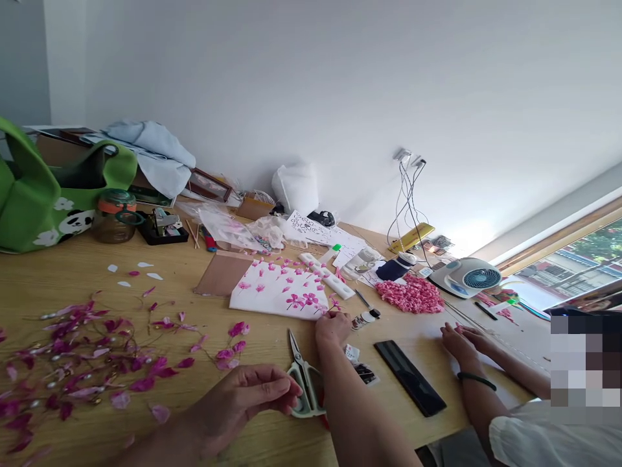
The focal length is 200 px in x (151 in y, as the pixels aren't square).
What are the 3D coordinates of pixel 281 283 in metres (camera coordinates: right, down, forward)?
(-0.079, 0.172, 0.519)

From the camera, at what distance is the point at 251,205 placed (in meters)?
0.870

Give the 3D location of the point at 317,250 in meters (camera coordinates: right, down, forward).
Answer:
(0.023, 0.101, 0.919)

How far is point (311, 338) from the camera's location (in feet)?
1.503

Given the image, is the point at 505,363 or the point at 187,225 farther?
the point at 505,363

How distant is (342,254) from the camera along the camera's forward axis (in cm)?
101.6

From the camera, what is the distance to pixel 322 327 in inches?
17.41

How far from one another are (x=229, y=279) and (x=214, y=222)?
28.5cm

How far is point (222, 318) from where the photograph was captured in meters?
0.398

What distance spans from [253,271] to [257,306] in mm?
111

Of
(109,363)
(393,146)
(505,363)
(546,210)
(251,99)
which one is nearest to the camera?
(109,363)

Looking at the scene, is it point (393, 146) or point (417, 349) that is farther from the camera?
point (393, 146)

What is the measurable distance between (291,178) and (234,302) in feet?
3.002

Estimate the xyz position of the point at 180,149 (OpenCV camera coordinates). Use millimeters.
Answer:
(-429, -367, 612)

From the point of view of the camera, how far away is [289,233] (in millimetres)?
874

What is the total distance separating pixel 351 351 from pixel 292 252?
45.0 cm

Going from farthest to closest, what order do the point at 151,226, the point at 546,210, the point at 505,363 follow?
the point at 546,210 → the point at 505,363 → the point at 151,226

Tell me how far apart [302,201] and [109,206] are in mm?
895

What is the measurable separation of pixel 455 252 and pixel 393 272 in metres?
1.791

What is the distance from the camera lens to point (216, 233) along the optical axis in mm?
549

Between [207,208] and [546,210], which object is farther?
[546,210]

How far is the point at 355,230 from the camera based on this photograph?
5.382 ft

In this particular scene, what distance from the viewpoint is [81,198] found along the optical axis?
0.348 metres
